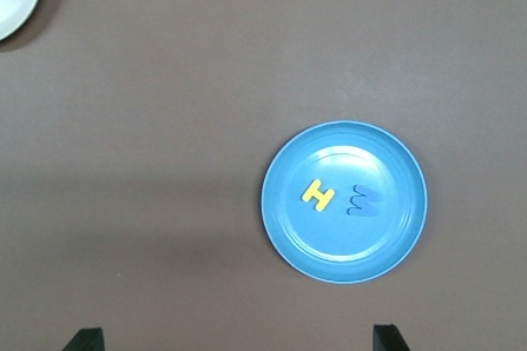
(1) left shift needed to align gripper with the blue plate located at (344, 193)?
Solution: Nope
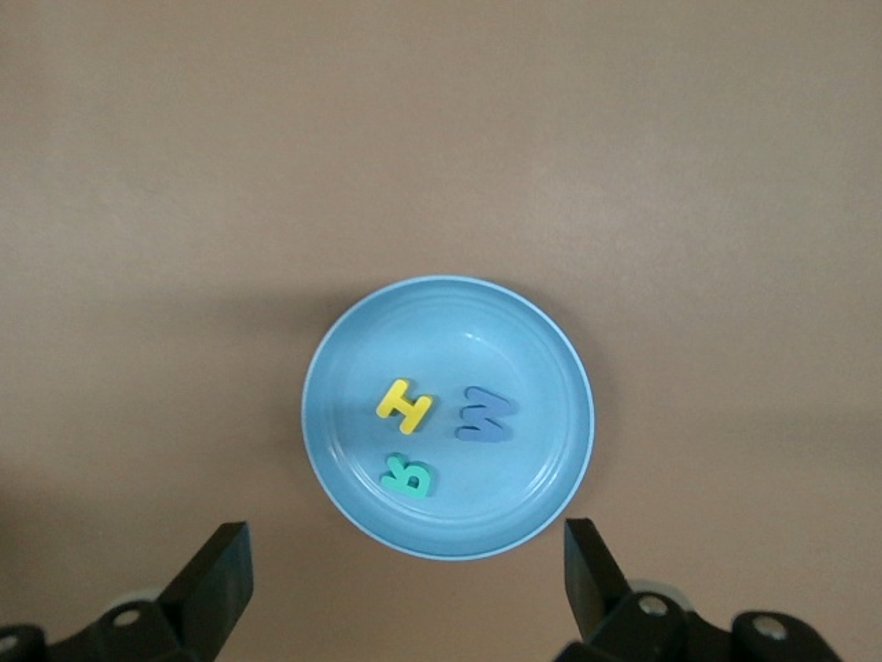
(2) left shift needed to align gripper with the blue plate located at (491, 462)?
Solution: Nope
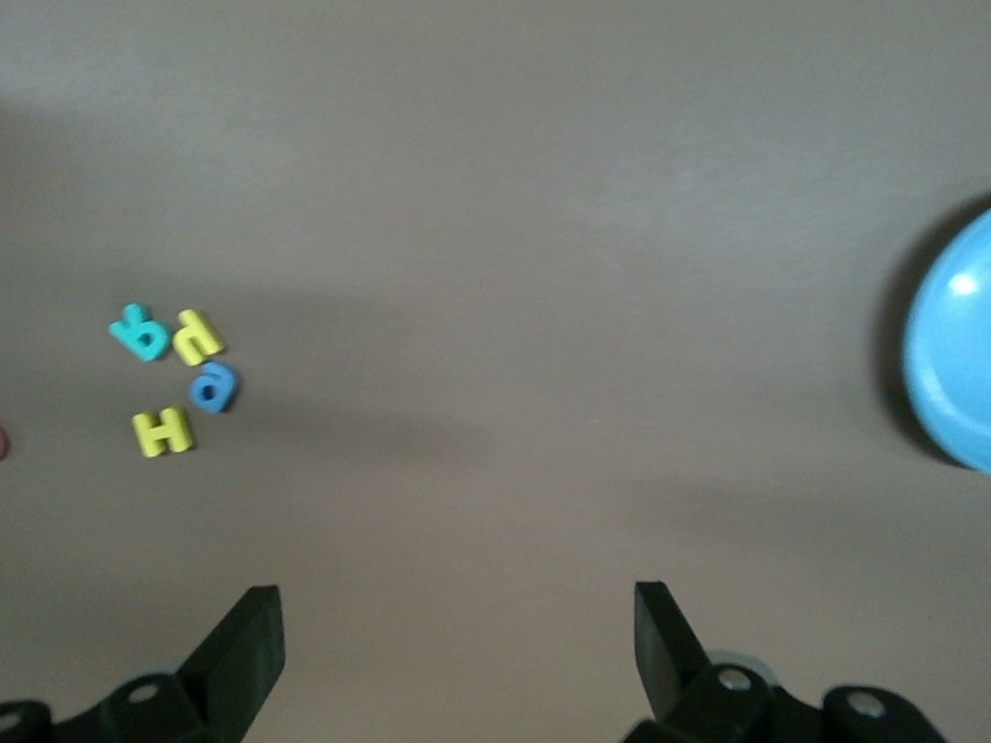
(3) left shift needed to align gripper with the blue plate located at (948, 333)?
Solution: Nope
